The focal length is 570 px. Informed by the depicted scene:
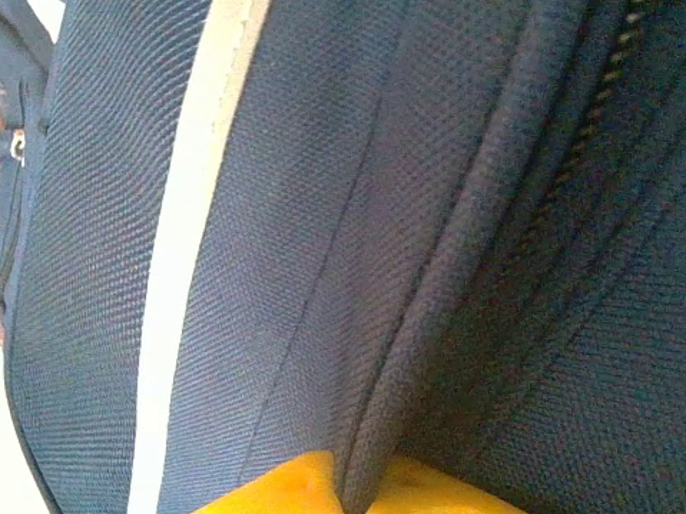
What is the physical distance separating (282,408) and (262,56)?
0.061 m

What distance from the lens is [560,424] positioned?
0.075 meters

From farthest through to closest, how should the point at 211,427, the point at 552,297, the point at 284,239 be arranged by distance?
the point at 211,427 > the point at 284,239 > the point at 552,297

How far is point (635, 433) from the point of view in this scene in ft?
0.232

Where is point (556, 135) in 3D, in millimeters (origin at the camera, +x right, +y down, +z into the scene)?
(23, -13, 62)

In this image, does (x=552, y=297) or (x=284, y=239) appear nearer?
(x=552, y=297)

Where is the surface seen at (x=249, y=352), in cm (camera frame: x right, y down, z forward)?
(-1.8, 1.8, 10.6)

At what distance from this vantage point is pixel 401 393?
0.070 m

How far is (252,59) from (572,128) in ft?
0.181

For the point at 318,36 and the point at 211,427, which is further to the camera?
the point at 211,427

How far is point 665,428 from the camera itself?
6.9cm

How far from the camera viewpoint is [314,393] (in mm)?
94

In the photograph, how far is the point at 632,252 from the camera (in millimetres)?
66

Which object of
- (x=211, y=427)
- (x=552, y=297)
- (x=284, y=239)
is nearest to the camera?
(x=552, y=297)

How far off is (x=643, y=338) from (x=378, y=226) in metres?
0.035

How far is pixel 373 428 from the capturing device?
2.88 inches

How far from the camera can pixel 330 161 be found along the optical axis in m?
0.086

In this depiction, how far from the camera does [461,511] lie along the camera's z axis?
0.228 ft

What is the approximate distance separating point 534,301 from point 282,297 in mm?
43

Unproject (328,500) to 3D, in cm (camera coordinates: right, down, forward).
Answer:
(-0.2, 3.2, 7.3)

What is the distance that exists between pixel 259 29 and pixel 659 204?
6.5 centimetres

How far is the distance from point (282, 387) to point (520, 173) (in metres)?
0.059
